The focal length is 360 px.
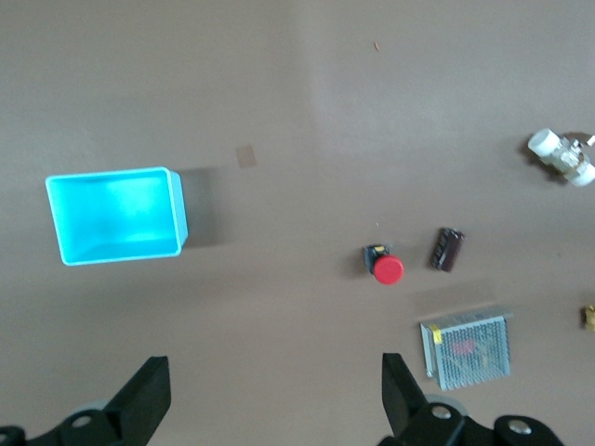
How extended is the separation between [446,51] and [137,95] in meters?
0.426

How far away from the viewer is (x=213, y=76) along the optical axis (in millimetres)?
480

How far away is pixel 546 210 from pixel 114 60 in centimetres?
65.2

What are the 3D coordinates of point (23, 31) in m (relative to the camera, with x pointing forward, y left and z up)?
(0.456, 0.352, 0.249)

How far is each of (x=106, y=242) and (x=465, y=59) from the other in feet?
1.854

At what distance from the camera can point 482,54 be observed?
497 mm

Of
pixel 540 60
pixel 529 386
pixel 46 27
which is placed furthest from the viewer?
pixel 529 386

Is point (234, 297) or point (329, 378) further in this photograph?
point (329, 378)

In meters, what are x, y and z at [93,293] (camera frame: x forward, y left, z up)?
(0.522, 0.302, -0.097)

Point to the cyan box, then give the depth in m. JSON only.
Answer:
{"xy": [116, 215], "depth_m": 0.503}

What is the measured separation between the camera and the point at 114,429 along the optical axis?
0.353ft

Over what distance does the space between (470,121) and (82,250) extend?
0.565m

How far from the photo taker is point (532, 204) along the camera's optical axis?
0.541 metres

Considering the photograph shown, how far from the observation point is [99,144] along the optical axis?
0.486 metres

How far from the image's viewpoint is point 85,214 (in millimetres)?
486

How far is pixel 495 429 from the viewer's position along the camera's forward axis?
98 mm

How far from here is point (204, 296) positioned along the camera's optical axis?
53.3cm

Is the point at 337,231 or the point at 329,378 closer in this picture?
the point at 337,231
